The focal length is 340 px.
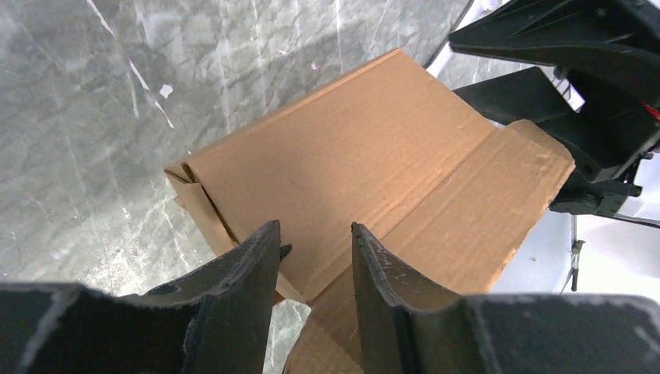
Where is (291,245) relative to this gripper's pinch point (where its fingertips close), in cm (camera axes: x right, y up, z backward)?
(-1.2, -0.9, -1.2)

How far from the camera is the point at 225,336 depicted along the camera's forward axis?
2.76 inches

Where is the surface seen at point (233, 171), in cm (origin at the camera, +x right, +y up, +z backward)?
(-4.9, 0.9, -17.3)

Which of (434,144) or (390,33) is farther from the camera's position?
(390,33)

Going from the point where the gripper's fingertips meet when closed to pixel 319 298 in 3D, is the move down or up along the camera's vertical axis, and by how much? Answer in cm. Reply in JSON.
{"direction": "down", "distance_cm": 3.2}

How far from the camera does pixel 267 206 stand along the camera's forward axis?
16.9 cm

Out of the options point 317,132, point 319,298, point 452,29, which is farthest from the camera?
point 452,29

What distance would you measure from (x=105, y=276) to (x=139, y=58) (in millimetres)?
125

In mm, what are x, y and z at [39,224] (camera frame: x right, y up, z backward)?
(-147, -18, -169)

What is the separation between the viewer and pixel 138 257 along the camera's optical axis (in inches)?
7.90

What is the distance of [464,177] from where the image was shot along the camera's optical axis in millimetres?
199

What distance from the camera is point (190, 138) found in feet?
0.687

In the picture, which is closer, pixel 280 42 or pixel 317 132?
pixel 317 132

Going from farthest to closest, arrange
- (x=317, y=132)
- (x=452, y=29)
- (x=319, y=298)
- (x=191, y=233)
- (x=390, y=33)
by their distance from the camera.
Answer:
1. (x=452, y=29)
2. (x=390, y=33)
3. (x=191, y=233)
4. (x=317, y=132)
5. (x=319, y=298)

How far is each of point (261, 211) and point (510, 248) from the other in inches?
5.17

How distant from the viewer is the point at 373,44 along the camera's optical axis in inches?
11.64

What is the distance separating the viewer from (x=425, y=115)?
21.8cm

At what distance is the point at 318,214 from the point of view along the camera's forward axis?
17.2cm

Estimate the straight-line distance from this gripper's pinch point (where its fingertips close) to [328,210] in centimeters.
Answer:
2.6

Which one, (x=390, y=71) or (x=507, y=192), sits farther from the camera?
(x=390, y=71)

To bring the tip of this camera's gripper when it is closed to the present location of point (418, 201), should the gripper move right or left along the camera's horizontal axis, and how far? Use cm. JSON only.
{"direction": "right", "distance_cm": 5.6}

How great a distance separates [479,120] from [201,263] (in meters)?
0.211

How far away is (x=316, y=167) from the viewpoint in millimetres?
185

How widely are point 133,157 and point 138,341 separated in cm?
17.4

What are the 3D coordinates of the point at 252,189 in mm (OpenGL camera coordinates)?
(-39, 0, -172)

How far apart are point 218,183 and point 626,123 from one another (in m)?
0.242
